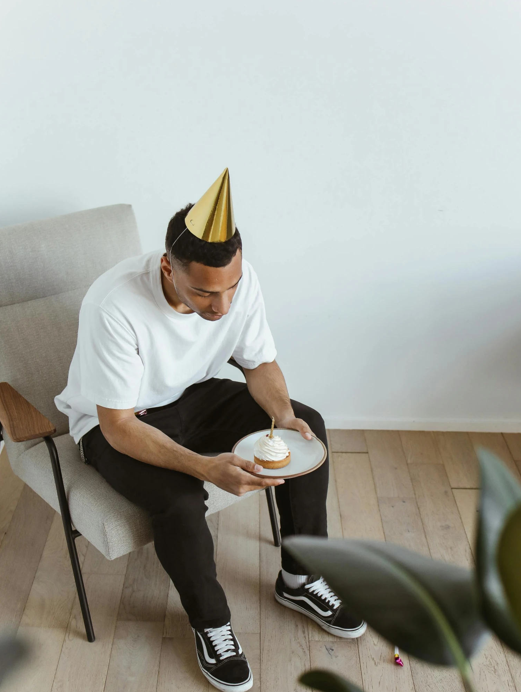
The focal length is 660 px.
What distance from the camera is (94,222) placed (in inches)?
77.1

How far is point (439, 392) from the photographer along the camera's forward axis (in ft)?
8.35

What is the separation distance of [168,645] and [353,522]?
0.73 metres

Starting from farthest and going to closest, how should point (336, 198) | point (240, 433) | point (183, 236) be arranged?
point (336, 198), point (240, 433), point (183, 236)

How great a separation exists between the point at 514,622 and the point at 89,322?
1365 mm

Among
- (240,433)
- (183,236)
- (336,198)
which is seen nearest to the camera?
(183,236)

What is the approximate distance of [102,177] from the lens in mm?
2154

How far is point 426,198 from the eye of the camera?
2185 mm

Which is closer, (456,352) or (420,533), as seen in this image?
(420,533)

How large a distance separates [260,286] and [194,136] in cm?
54

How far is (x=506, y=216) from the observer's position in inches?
87.2

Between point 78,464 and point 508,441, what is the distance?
1.68 m

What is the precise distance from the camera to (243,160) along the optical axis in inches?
84.0

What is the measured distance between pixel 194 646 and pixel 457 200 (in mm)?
1588

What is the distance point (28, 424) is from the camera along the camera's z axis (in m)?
1.56

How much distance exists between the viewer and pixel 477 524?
1.28ft

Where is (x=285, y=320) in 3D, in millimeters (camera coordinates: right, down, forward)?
(91, -93, 2403)

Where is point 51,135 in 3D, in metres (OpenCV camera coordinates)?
(-0.67, -0.67, 2.09)

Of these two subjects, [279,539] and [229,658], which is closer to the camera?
[229,658]

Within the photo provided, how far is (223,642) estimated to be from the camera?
156 centimetres

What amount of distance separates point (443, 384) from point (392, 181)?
826 mm

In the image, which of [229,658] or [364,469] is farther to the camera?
[364,469]

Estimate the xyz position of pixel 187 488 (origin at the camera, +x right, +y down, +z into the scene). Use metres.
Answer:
(-0.17, 0.33, 1.53)
